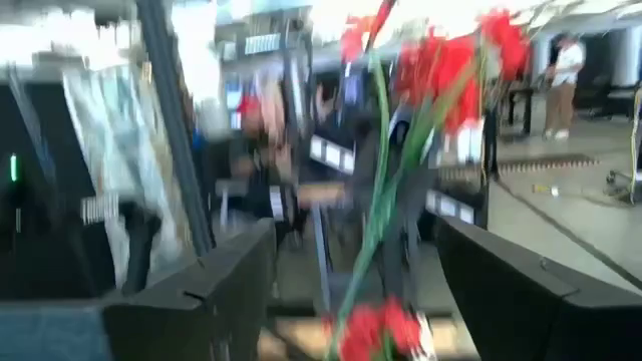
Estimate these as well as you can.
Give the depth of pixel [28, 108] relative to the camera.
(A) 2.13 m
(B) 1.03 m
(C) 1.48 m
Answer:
(A) 2.13 m
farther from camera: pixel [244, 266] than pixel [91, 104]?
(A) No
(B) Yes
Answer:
(A) No
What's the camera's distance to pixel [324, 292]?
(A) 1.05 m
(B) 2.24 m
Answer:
(B) 2.24 m
